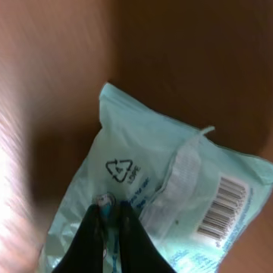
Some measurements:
From the fingertips, the distance to the barcode near x=224, y=208 comes to 5.4 centimetres.
To aim the arm at the pale teal plastic packet near x=168, y=182, jog it 2.6 centimetres to the right and 1.2 centimetres up.
From the viewpoint of this photo, the pale teal plastic packet near x=168, y=182 is 10.1 centimetres away.
